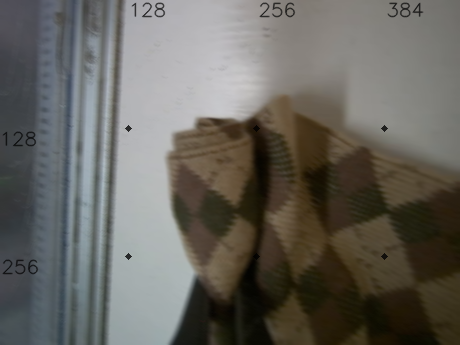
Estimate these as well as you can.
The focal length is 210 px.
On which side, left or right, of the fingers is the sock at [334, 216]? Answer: right
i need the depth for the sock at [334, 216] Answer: 8.5 cm
